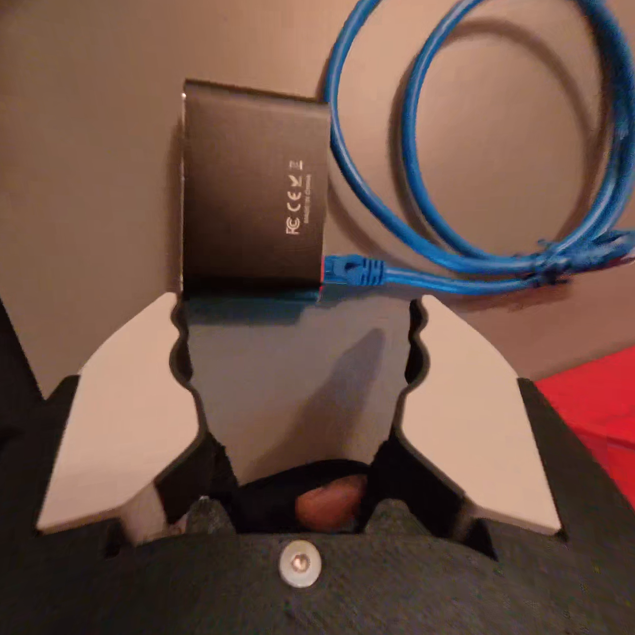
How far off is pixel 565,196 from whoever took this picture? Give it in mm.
179
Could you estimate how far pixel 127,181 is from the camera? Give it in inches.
5.3
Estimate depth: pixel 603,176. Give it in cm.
18.3
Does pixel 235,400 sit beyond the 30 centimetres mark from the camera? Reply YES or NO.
NO
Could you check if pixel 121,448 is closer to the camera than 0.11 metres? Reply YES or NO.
YES
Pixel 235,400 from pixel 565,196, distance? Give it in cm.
18.2
